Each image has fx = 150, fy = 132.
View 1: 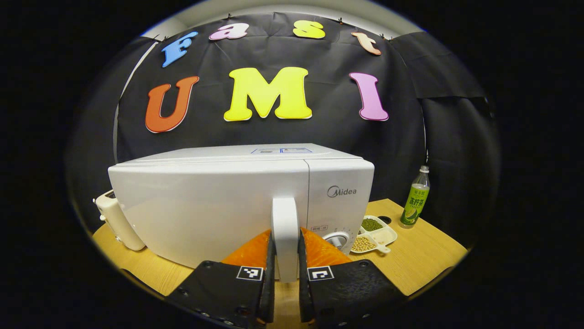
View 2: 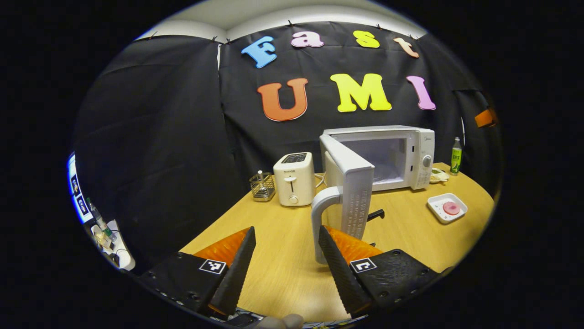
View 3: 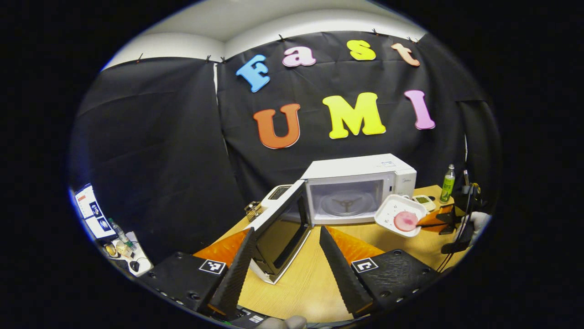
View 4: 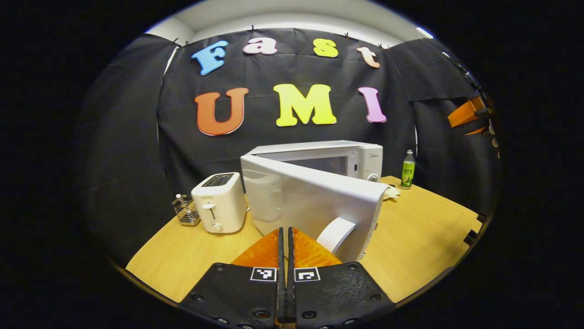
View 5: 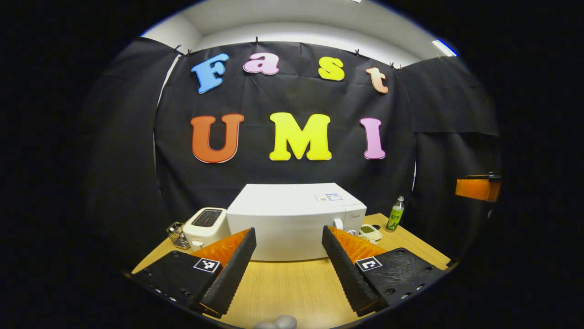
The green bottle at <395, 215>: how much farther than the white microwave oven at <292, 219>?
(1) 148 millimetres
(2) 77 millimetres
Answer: 1
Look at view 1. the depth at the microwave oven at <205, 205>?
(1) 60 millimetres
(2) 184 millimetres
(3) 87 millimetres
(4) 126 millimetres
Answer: 4
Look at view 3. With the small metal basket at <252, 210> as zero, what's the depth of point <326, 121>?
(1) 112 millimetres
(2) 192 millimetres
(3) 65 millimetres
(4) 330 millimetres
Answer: 2
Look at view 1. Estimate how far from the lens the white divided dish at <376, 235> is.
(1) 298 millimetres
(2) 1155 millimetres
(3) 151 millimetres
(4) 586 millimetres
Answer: 1
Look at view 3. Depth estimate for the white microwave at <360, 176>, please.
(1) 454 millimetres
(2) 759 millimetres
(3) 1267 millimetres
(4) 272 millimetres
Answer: 1
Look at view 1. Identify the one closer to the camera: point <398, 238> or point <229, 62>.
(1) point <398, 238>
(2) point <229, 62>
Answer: 1
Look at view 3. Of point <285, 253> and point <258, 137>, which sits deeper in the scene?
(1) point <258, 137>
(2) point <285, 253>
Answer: 1
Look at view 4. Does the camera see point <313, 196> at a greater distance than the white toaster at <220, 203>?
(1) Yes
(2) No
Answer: 2
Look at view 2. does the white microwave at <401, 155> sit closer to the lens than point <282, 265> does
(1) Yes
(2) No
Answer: 2
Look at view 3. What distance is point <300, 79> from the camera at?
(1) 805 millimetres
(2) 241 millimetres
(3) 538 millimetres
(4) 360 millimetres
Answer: 1
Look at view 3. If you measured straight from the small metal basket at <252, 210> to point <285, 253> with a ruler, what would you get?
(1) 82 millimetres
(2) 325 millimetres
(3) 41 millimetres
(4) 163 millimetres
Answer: 2
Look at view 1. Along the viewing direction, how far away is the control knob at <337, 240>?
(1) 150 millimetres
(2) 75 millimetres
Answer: 1
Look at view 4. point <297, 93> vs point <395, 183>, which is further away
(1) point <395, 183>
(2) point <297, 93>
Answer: 2
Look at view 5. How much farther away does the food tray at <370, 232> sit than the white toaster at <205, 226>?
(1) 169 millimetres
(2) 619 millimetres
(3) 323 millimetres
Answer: 1
